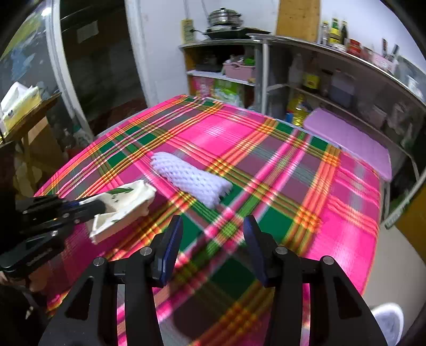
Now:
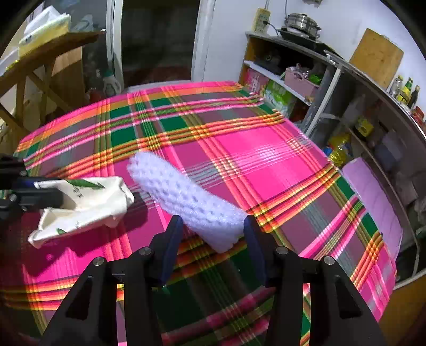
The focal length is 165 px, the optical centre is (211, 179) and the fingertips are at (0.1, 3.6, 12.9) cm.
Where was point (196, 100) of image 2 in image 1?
[156, 119]
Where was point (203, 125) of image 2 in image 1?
[167, 132]
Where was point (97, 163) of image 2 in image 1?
[106, 180]
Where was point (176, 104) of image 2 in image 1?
[144, 127]
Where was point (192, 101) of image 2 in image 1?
[154, 121]
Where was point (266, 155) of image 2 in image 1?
[215, 132]
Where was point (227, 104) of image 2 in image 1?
[179, 112]
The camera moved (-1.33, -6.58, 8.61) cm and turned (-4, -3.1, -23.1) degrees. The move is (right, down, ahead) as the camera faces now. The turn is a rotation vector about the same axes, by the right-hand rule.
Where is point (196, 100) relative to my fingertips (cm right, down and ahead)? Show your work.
Match in image 1: (156, 119)
Lens distortion: small
With the camera's turn undone = (156, 119) rotated by (4, 3.1, 23.1) degrees = (195, 91)
Shift in y = 91 − 100 = -9 px, too small to triangulate
Depth ≈ 28.2 cm
Right of the camera ≈ -3.0 cm
Down from the camera ≈ -14.8 cm
Offset = (right, down, depth) − fingertips = (-3.0, -14.8, 28.2) − (0.1, 3.6, 12.9) = (-3.1, -18.4, 15.3) cm
Would the fingertips close on that exact spot? no
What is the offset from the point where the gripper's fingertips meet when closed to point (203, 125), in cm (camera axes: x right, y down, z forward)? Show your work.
Match in image 1: (167, 132)
Lens distortion: too large to triangulate
Depth ≈ 23.3 cm
Right of the camera ≈ -1.2 cm
Down from the camera ≈ -7.8 cm
Offset = (right, down, depth) − fingertips = (-1.2, -7.8, 23.3) − (0.1, 3.6, 12.9) = (-1.3, -11.4, 10.4) cm
Would the fingertips close on that exact spot? no
